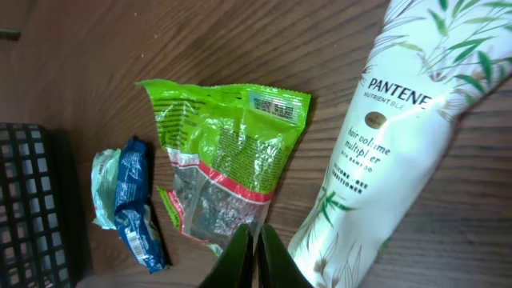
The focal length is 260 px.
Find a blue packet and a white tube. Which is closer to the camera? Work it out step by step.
Blue packet: pixel (138, 231), depth ≈ 33.5 cm
White tube: pixel (440, 60), depth ≈ 11.4 cm
Compare the depths: 11.4 < 33.5
Closer to the camera: white tube
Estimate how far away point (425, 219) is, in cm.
15.3
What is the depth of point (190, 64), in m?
0.271
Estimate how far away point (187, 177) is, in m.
0.239
